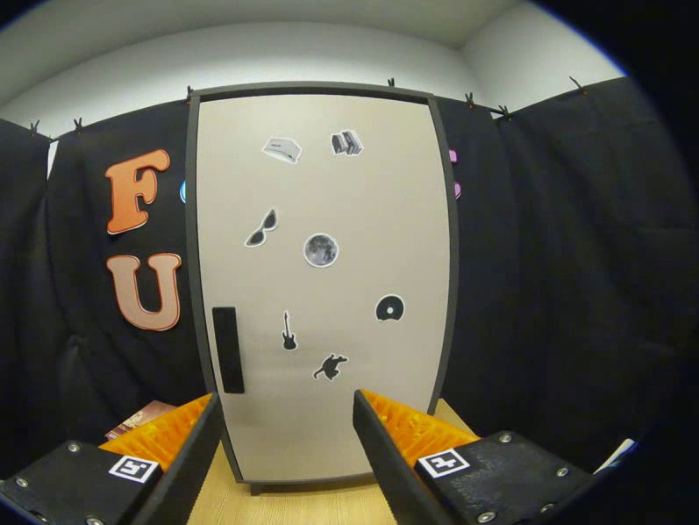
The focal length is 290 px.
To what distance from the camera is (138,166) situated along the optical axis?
73.7cm

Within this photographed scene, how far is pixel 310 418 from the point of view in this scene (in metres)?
0.379

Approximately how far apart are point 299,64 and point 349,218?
1.148m

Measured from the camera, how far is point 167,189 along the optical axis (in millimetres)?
765

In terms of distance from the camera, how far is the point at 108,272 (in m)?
0.737

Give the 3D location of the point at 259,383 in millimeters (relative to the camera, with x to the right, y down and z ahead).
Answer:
(-120, 195, 355)

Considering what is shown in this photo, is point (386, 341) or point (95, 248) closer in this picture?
point (386, 341)

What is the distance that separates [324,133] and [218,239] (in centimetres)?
21.6

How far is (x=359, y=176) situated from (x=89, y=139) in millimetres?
1133

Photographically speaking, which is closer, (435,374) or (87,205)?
(435,374)

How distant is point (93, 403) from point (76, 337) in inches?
12.60

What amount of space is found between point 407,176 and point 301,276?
8.51 inches

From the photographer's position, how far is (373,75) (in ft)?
3.486

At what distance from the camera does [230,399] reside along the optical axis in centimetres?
34.7

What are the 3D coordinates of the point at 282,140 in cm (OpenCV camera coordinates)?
(-8.0, -18.7, 34.5)

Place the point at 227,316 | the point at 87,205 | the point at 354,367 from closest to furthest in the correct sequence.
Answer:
the point at 227,316 < the point at 354,367 < the point at 87,205

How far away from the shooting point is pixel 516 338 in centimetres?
108.5

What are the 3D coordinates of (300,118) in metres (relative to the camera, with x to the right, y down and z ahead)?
(-0.056, -0.230, 0.347)

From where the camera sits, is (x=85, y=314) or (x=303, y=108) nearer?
(x=303, y=108)

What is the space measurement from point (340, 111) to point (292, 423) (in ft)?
1.759

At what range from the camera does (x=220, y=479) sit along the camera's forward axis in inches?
17.86

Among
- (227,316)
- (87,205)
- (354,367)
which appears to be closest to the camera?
(227,316)

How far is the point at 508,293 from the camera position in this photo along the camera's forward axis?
3.586ft
